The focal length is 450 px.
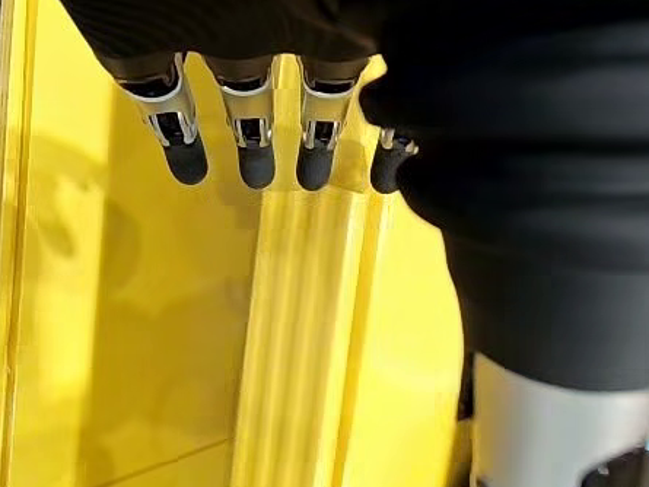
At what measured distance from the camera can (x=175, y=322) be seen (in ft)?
1.474

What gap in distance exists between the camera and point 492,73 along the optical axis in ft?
0.166

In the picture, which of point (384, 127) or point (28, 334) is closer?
point (384, 127)

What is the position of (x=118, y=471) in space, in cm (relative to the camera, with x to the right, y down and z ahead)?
(-19.8, 22.0, 41.0)

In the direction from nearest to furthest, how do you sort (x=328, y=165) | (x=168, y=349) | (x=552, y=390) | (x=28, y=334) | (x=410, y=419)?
(x=552, y=390) → (x=328, y=165) → (x=410, y=419) → (x=28, y=334) → (x=168, y=349)

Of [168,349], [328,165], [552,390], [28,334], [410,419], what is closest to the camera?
[552,390]

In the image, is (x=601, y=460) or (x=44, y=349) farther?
(x=44, y=349)

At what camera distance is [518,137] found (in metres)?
0.052

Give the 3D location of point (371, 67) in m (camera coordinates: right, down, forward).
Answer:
(0.017, -0.068, 0.186)

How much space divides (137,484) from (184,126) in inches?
16.68

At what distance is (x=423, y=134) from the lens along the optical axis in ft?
0.198

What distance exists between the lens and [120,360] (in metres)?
0.404

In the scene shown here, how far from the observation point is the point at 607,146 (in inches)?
1.95

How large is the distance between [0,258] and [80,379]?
12.2cm

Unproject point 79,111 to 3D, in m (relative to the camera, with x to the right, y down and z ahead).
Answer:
(-0.202, -0.109, 0.370)

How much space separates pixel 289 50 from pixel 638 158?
0.206 feet

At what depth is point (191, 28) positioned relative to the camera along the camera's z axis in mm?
81

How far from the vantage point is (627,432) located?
0.063m

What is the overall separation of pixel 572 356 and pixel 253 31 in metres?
0.070

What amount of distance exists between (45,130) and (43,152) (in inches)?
0.68

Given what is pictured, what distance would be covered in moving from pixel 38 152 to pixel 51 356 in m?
0.168

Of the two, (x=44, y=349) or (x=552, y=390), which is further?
(x=44, y=349)

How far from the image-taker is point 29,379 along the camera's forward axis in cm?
34.8
